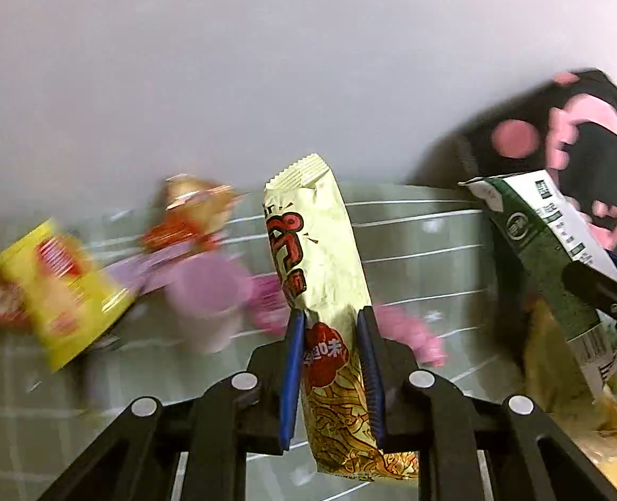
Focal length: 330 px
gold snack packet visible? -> Yep.
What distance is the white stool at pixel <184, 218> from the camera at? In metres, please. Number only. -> Not in this picture.
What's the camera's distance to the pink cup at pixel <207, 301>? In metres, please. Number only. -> 0.188
